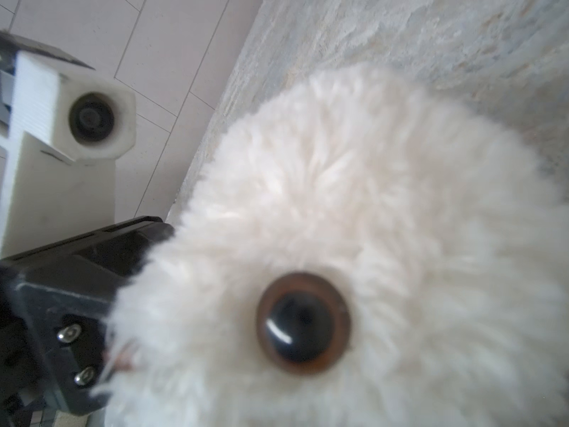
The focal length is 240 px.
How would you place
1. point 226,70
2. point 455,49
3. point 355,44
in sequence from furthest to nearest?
point 226,70 → point 355,44 → point 455,49

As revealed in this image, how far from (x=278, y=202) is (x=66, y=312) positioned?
0.095 metres

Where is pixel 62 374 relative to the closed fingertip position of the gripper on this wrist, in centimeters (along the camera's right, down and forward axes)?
(-9.5, 0.5, 0.8)

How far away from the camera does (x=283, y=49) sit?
40.0cm

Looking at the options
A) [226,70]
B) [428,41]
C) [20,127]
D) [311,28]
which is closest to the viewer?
[20,127]

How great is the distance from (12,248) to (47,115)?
0.059m

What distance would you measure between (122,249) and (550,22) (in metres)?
0.292

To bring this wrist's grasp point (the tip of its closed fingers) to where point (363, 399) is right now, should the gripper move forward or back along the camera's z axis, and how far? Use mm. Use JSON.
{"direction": "back", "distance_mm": 42}

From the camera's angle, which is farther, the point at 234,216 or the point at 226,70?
the point at 226,70

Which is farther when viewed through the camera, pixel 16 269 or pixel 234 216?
pixel 16 269

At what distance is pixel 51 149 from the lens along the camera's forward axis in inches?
4.11

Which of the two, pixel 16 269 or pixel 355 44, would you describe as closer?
pixel 16 269

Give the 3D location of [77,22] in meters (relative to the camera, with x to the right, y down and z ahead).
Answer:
(-0.354, -0.307, 0.453)

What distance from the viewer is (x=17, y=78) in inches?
3.53

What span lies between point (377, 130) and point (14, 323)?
0.478ft

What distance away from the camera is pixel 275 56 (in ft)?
1.365

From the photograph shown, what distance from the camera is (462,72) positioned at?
0.186m

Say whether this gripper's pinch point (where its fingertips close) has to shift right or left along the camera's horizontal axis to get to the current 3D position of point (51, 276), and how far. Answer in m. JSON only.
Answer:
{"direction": "left", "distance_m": 0.093}

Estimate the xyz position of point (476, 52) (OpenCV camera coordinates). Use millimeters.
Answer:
(145, -113, 183)

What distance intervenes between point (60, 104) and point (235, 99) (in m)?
0.421

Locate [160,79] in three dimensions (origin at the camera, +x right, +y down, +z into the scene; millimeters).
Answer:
(-259, -260, 535)

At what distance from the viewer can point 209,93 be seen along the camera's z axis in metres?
0.589

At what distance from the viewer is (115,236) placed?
0.130m

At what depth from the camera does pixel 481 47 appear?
182mm

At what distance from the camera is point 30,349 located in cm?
10.0

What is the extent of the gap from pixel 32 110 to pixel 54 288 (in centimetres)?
6.1

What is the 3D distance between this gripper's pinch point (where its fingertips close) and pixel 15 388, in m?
0.114
